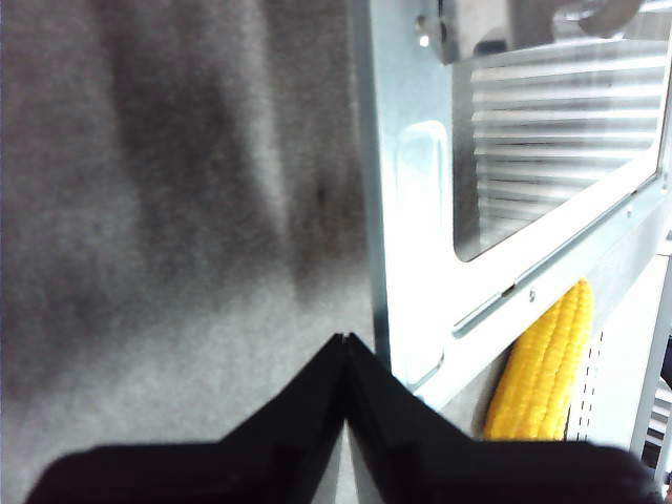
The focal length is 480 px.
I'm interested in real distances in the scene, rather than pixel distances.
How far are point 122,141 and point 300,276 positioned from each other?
0.07 m

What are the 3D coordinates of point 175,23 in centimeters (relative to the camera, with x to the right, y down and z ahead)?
(-3.8, -5.2, 10.8)

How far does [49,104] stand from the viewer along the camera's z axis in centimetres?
9.4

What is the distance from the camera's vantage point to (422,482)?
5.1cm

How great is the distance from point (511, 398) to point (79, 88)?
0.27 metres

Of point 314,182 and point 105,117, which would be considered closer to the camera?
point 105,117

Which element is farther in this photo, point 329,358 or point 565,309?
point 565,309

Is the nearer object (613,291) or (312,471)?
(312,471)

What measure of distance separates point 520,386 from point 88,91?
0.27 m

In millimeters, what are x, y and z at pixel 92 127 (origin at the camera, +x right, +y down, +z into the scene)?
(-53, -26, 101)

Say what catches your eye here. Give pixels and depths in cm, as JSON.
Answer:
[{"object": "open door", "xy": [403, 210], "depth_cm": 11.3}, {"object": "corn cob", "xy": [540, 361], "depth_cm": 28.4}]

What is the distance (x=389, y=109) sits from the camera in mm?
102

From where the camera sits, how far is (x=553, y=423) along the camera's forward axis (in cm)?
27.5

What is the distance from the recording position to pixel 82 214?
0.10m

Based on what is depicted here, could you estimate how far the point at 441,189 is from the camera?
0.402 ft

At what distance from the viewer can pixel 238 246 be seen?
5.30 inches

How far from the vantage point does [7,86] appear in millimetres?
89
